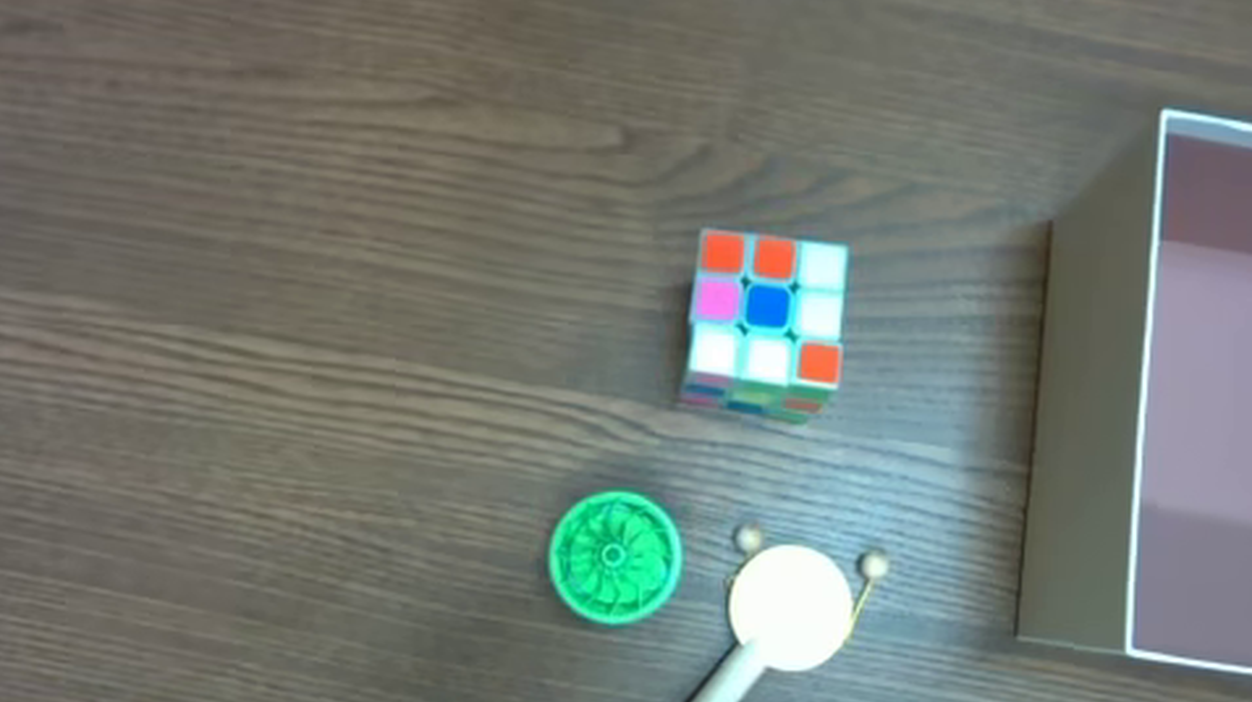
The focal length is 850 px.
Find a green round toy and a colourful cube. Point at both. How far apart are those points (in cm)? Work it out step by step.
Green round toy: at (614, 556), depth: about 33.1 cm
Colourful cube: at (766, 357), depth: about 31.1 cm
Difference across the image: about 9.5 cm
Depth difference = 33.1 - 31.1 = 2.0 cm
Total distance = sqrt(difference across the image^2 + depth difference^2) = sqrt(9.5^2 + 2.0^2) = 9.7 cm
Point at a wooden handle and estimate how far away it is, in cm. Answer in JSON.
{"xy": [724, 690], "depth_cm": 33.5}
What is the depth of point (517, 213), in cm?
37.1
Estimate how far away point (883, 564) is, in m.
0.353
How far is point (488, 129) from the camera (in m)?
0.376
